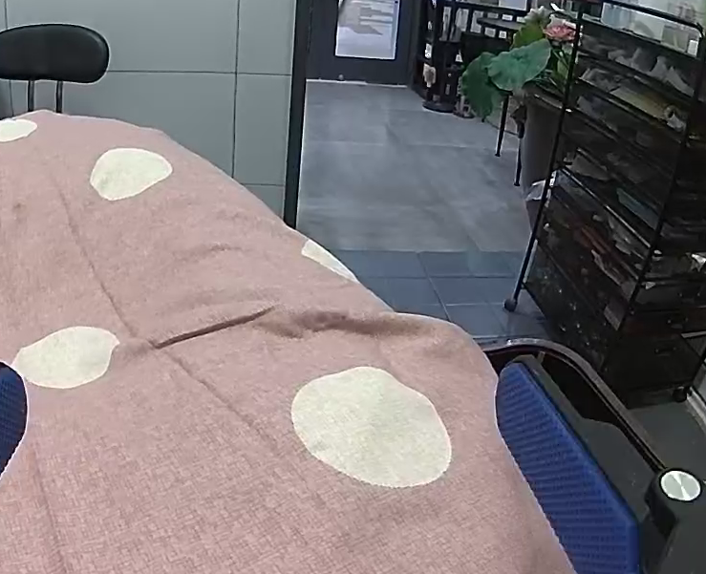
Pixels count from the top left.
**Question:** Which object, the spot at pixel (x=609, y=16) or the spot at pixel (x=562, y=69), has more distance to the camera? Use a full sentence.
**Answer:** Ranking the spot at pixel (x=609, y=16) and the spot at pixel (x=562, y=69) by depth, the farther comes out as the spot at pixel (x=562, y=69).

**Question:** Which object, the spot at pixel (x=63, y=316) or the spot at pixel (x=450, y=130), has more distance to the camera? Use a full sentence.
**Answer:** Ranking the spot at pixel (x=63, y=316) and the spot at pixel (x=450, y=130) by depth, the farther comes out as the spot at pixel (x=450, y=130).

**Question:** Which object, the spot at pixel (x=116, y=189) or the spot at pixel (x=666, y=51), has more distance to the camera? Use a full sentence.
**Answer:** Ranking the spot at pixel (x=116, y=189) and the spot at pixel (x=666, y=51) by depth, the farther comes out as the spot at pixel (x=666, y=51).

**Question:** For the log: distance between the spot at pixel (x=450, y=130) and the spot at pixel (x=609, y=16)? Measure in mm. Use a full sentence.
**Answer:** The spot at pixel (x=609, y=16) lies at a distance from the spot at pixel (x=450, y=130) of about 2440 mm.

